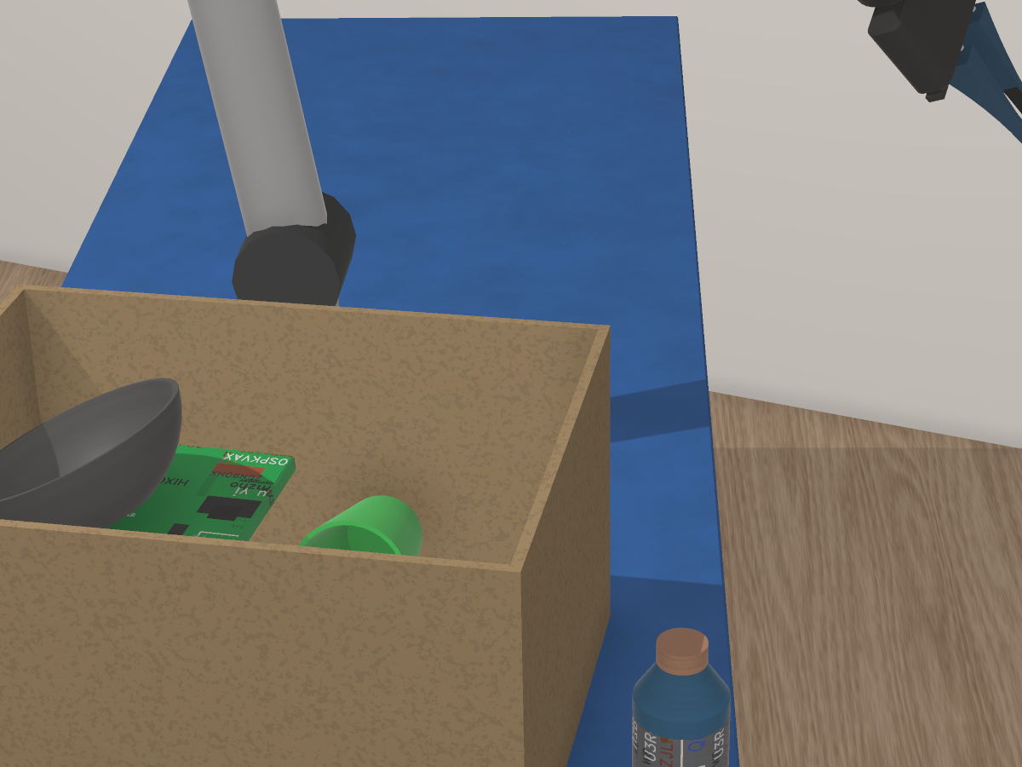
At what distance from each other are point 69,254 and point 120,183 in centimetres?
211.8

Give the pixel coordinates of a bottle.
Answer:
(680,706)

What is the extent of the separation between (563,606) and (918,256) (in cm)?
236.9

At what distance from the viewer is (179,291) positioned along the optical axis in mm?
2074

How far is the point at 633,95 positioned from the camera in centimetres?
249.0

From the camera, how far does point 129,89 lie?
4.148 meters

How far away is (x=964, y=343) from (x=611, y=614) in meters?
2.196

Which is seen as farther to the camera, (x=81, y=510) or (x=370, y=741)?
(x=81, y=510)

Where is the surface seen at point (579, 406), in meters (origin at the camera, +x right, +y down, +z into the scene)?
(0.041, 0.014, 1.397)

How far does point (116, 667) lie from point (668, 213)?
1.017 meters

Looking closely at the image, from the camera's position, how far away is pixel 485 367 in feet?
4.983

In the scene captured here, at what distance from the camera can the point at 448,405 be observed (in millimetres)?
1537

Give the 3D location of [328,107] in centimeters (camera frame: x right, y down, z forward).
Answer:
(-19.3, -29.0, 247.3)

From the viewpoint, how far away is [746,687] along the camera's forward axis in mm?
3155

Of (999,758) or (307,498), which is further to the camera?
(999,758)

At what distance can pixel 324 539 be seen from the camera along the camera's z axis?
1528 millimetres

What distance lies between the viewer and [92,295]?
1552mm

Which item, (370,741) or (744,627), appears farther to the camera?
(744,627)
